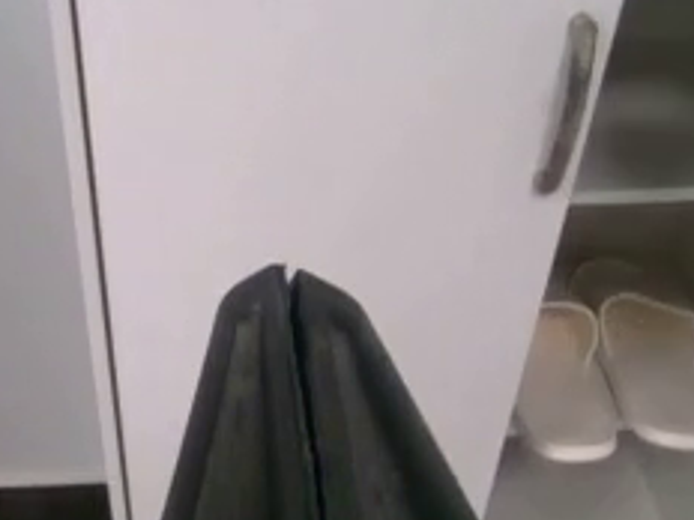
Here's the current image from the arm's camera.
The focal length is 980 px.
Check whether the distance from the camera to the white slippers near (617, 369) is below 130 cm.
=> yes
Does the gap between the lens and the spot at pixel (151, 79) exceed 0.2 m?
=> yes
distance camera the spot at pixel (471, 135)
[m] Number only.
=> 0.503
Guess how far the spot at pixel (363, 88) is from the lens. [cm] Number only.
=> 47.8
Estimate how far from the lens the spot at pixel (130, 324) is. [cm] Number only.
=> 54.4
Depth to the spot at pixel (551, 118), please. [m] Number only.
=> 0.503
